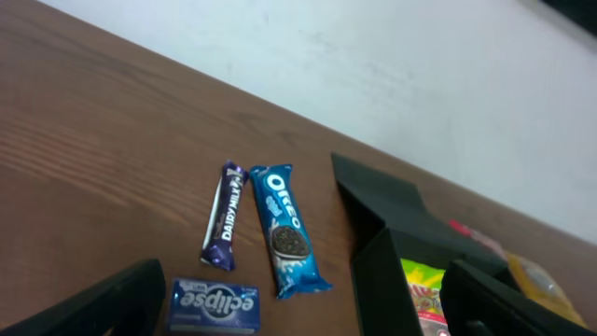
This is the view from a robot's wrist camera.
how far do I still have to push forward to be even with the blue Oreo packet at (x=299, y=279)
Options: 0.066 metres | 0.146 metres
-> 0.146 metres
